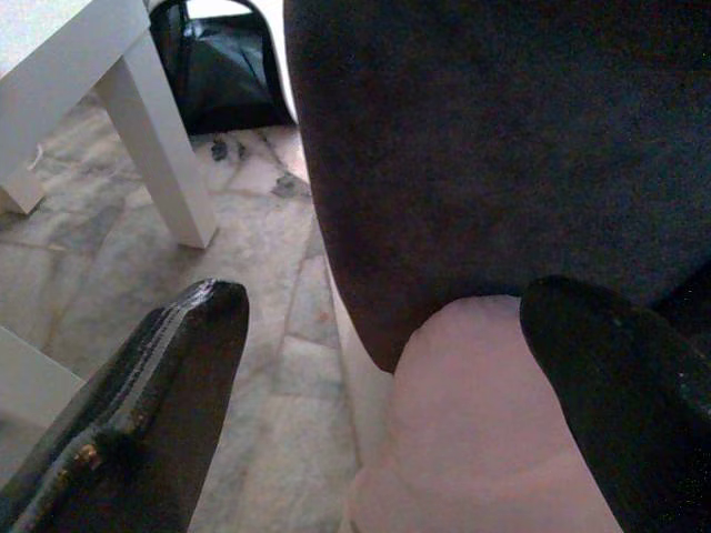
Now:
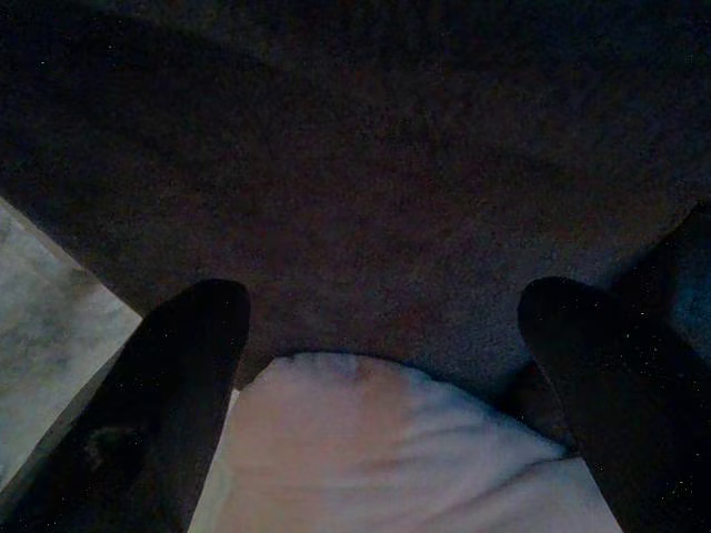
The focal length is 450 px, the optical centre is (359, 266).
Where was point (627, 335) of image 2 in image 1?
on the gripper
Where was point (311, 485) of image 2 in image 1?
[499, 398]
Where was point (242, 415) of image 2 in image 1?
[439, 343]
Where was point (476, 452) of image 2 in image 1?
hidden
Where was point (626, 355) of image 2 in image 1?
on the gripper
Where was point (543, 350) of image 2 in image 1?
on the gripper
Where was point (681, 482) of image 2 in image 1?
on the gripper
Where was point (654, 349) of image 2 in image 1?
on the gripper
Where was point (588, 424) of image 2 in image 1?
on the gripper
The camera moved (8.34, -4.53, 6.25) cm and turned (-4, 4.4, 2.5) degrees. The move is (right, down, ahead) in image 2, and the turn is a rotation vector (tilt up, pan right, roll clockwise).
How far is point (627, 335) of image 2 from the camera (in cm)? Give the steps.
In image 1: it moves with the camera, so can't triangulate
Estimated depth ≈ 7.0 cm
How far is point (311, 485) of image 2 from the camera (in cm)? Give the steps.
In image 1: (499, 398)
Lens distortion: small
Without the rotation = (499, 398) rotated by (4, -4.4, -2.5) degrees = (465, 357)
Parallax in x = 465 − 311 = 154 px
Pixels from centre = 465 − 359 = 106 px
Depth = (focal length × move right − pixels from centre × move ahead) ÷ parallax = (450 × 8.34 − 106 × 6.25) ÷ 154 = (3753 − 662.5) ÷ 154 = 3090.5 ÷ 154 = 20.1 cm
